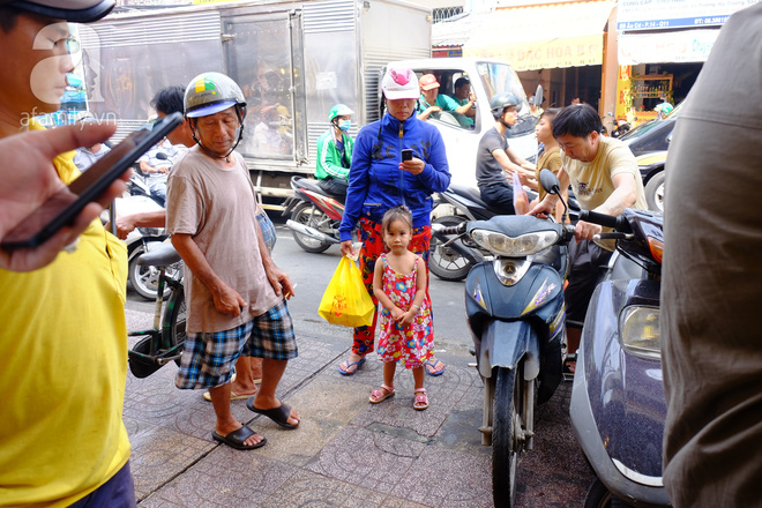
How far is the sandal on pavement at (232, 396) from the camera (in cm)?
377.0
